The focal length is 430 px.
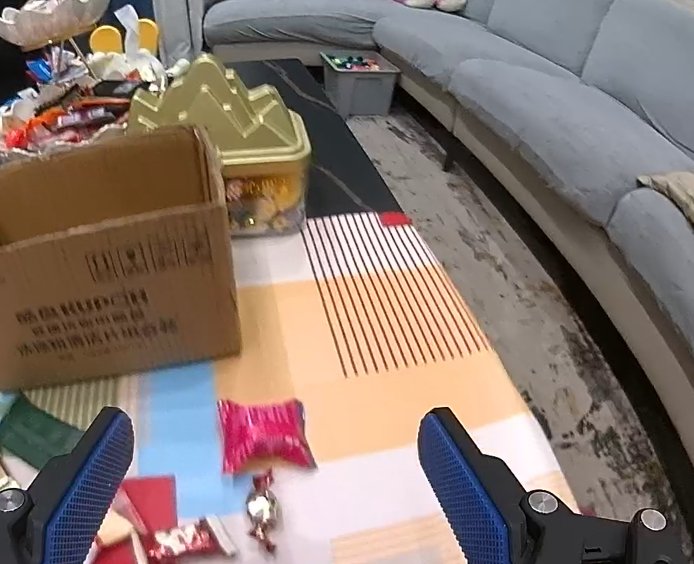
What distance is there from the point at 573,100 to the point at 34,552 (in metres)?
1.256

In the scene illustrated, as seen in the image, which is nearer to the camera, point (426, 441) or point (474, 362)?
point (426, 441)

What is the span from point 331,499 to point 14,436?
25.6cm

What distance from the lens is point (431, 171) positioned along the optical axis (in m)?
1.433

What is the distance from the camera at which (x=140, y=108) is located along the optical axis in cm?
37.7

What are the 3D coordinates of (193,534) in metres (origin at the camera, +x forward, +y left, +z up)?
(0.229, 0.092, -0.161)

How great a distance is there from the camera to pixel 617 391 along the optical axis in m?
0.844

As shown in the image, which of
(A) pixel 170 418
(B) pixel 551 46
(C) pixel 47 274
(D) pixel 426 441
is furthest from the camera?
(B) pixel 551 46

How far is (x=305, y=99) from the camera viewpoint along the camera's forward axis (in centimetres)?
79.5

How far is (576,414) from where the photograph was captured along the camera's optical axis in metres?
0.800

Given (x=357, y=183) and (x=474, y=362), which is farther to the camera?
(x=357, y=183)

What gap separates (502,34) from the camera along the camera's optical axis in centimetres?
166.1

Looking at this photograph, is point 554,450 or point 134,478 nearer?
point 134,478

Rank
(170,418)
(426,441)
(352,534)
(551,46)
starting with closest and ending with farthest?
(426,441) < (352,534) < (170,418) < (551,46)

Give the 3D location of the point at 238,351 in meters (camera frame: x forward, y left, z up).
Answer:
(0.352, 0.089, -0.058)

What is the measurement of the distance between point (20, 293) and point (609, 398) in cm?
104.9

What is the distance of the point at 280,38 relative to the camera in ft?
5.459

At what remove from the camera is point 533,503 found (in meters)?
0.077

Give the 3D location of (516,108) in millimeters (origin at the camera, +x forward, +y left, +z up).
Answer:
(947, -428, 418)

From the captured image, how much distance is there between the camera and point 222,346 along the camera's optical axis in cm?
33.8

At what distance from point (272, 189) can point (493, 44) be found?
4.624 feet

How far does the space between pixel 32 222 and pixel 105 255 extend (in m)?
0.181

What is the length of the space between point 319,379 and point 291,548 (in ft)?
0.462
